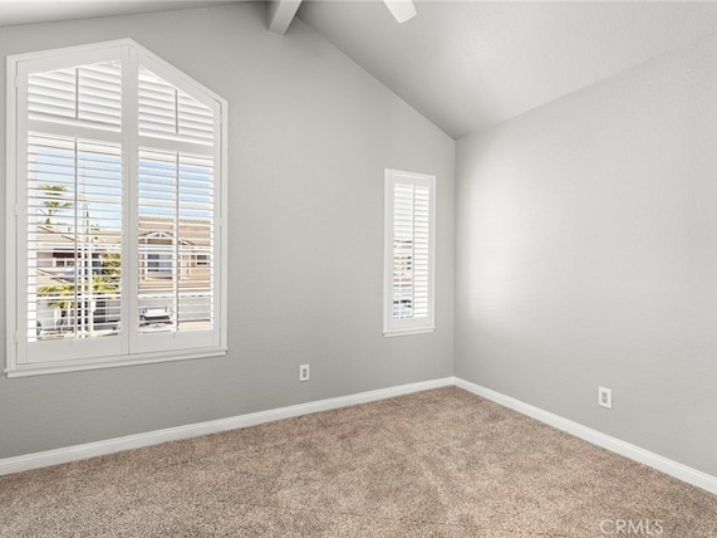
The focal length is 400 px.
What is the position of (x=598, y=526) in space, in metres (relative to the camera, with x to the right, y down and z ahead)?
(1.11, 1.19, 1.84)

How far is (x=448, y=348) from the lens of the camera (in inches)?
155

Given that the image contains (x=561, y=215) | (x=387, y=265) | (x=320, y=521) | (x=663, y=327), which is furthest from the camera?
(x=387, y=265)

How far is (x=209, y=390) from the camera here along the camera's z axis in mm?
2839

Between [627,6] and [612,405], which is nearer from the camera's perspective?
[627,6]

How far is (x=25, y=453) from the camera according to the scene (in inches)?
91.6

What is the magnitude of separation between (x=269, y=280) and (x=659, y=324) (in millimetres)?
2558

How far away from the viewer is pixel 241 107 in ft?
9.61

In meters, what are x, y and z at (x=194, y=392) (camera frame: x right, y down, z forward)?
(-1.14, 0.86, 2.79)

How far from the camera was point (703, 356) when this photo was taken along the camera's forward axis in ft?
7.05

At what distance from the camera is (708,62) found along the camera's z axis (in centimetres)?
210

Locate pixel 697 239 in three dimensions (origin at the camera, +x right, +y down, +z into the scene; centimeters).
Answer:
(184, -16, 217)

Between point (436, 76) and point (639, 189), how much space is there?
1693 mm

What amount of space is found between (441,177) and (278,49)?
180 centimetres

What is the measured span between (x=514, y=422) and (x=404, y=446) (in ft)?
3.12

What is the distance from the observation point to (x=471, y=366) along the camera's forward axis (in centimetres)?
376

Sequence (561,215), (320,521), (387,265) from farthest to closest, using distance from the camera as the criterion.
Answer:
(387,265), (561,215), (320,521)

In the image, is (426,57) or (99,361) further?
(426,57)

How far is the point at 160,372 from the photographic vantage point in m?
2.67

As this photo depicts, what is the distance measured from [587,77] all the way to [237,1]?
8.10ft

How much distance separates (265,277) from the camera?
3.03 m

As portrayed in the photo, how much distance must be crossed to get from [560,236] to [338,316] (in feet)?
5.94

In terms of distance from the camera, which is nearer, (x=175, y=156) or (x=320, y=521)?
(x=320, y=521)
